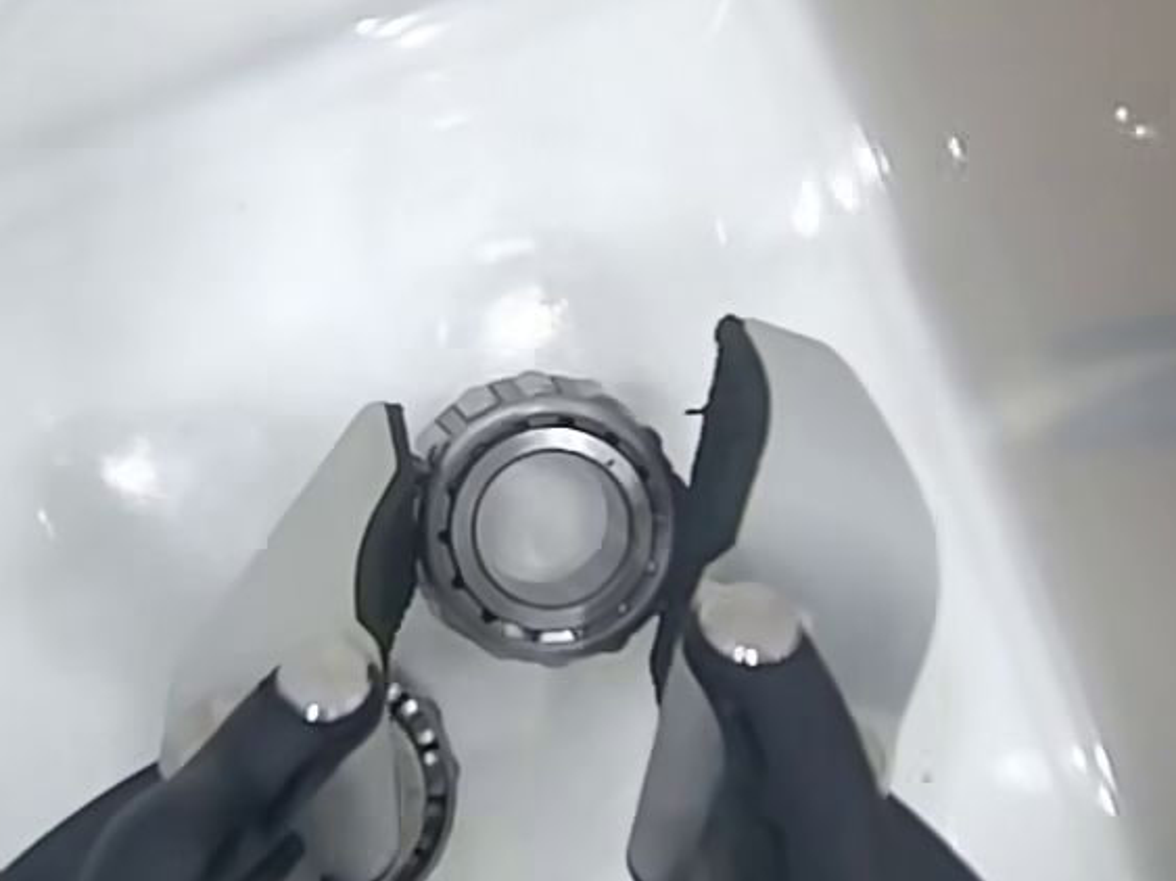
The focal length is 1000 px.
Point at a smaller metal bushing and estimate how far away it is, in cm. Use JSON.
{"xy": [548, 497], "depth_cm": 11.9}
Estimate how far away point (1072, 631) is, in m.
0.147
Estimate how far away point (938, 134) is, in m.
0.138
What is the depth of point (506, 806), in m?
0.146
